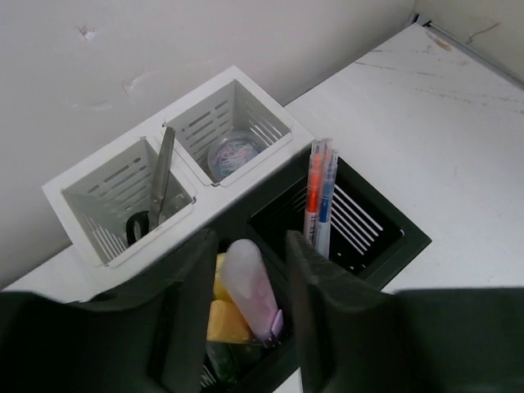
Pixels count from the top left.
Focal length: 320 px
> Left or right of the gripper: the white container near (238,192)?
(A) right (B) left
(B) left
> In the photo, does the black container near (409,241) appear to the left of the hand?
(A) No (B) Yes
(A) No
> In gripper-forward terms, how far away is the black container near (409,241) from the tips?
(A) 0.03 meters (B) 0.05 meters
(A) 0.03 meters
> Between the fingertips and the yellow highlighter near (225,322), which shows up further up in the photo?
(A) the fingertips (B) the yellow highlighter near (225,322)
(A) the fingertips
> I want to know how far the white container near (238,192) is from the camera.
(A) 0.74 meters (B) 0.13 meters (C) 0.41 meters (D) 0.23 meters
(D) 0.23 meters
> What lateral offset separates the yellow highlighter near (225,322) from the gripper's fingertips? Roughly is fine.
left by 0.02 meters
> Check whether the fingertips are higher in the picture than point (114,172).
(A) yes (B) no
(B) no
